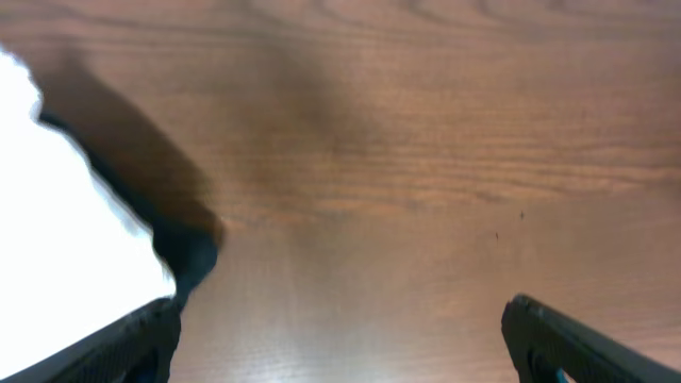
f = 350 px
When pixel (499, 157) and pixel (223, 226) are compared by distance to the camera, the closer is pixel (223, 226).
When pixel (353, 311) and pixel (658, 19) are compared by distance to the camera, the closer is pixel (353, 311).
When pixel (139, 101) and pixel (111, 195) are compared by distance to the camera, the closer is pixel (111, 195).
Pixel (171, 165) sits 34 cm from the camera.
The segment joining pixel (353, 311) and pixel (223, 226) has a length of 15 cm.
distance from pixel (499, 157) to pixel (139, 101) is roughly 39 cm
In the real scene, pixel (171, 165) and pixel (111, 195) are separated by 13 cm, point to point.
